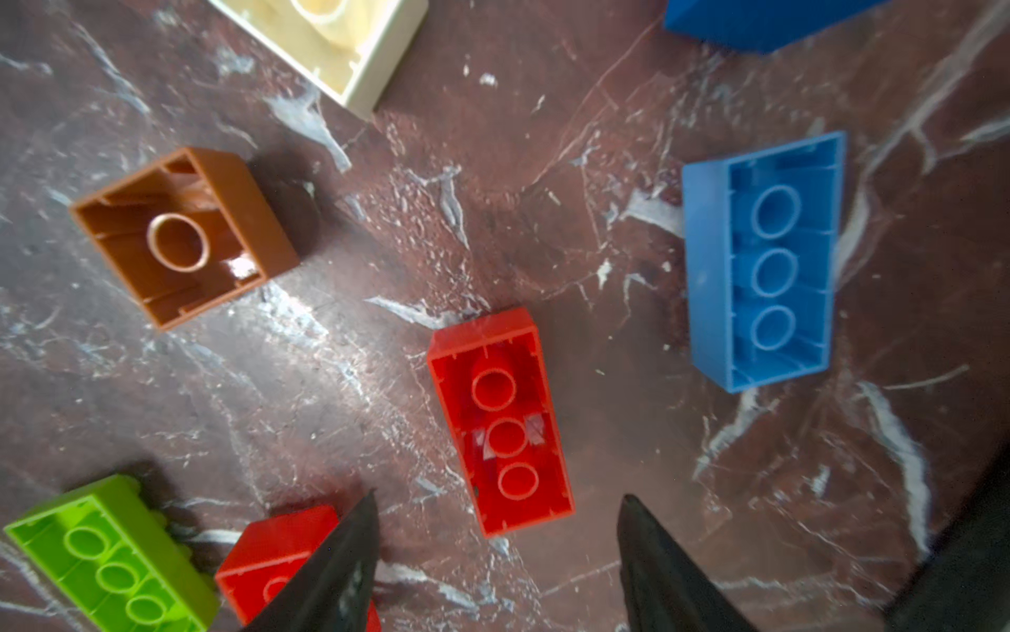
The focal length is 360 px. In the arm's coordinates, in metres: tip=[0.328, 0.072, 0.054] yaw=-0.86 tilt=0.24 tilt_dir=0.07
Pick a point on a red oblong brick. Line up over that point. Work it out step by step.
Red oblong brick: at (501, 422)
Where the gripper would land: (489, 458)
Offset right in the picture: about 0.002 m
Offset up in the picture: about 0.015 m
Picture right, in the arm's axes = (cos(yaw), sin(yaw)) = (cos(-0.86), sin(-0.86)) = (0.652, -0.758)
Picture up, in the arm's axes = (-sin(yaw), cos(yaw)) = (0.758, 0.652)
Move = offset right * picture right + offset up * picture up = 0.002 * (0.652, -0.758) + 0.015 * (0.758, 0.652) = (0.013, 0.008) m
Target = tip + move = (0.328, 0.072) + (0.013, 0.008) = (0.341, 0.080) m
Length of the move = sqrt(0.013^2 + 0.008^2) = 0.015 m
Lined up to begin with (within 0.02 m)? 0.015 < 0.02, so yes
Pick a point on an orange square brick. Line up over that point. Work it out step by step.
Orange square brick: at (182, 235)
Where the gripper would land: (489, 458)
Offset right in the picture: about -0.080 m
Offset up in the picture: about 0.066 m
Picture right, in the arm's axes = (cos(yaw), sin(yaw)) = (cos(-0.86), sin(-0.86)) = (0.652, -0.758)
Picture up, in the arm's axes = (-sin(yaw), cos(yaw)) = (0.758, 0.652)
Move = offset right * picture right + offset up * picture up = -0.080 * (0.652, -0.758) + 0.066 * (0.758, 0.652) = (-0.002, 0.104) m
Target = tip + move = (0.328, 0.072) + (-0.002, 0.104) = (0.326, 0.176) m
Length of the move = sqrt((-0.002)^2 + 0.104^2) = 0.104 m
Lined up to begin with (within 0.02 m)? 0.104 >= 0.02, so no
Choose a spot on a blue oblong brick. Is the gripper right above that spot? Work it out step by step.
Blue oblong brick: at (766, 262)
Where the gripper would land: (489, 458)
Offset right in the picture: about 0.081 m
Offset up in the picture: about 0.059 m
Picture right, in the arm's axes = (cos(yaw), sin(yaw)) = (cos(-0.86), sin(-0.86)) = (0.652, -0.758)
Picture up, in the arm's axes = (-sin(yaw), cos(yaw)) = (0.758, 0.652)
Move = offset right * picture right + offset up * picture up = 0.081 * (0.652, -0.758) + 0.059 * (0.758, 0.652) = (0.098, -0.023) m
Target = tip + move = (0.328, 0.072) + (0.098, -0.023) = (0.426, 0.049) m
Length of the move = sqrt(0.098^2 + (-0.023)^2) = 0.101 m
Lined up (within 0.02 m)? 0.101 >= 0.02, so no
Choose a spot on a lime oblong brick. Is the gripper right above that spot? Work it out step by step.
Lime oblong brick: at (109, 564)
Where the gripper would land: (489, 458)
Offset right in the picture: about -0.132 m
Offset up in the picture: about -0.040 m
Picture right, in the arm's axes = (cos(yaw), sin(yaw)) = (cos(-0.86), sin(-0.86)) = (0.652, -0.758)
Picture up, in the arm's axes = (-sin(yaw), cos(yaw)) = (0.758, 0.652)
Move = offset right * picture right + offset up * picture up = -0.132 * (0.652, -0.758) + (-0.040) * (0.758, 0.652) = (-0.116, 0.074) m
Target = tip + move = (0.328, 0.072) + (-0.116, 0.074) = (0.212, 0.146) m
Length of the move = sqrt((-0.116)^2 + 0.074^2) = 0.138 m
Lined up (within 0.02 m)? 0.138 >= 0.02, so no
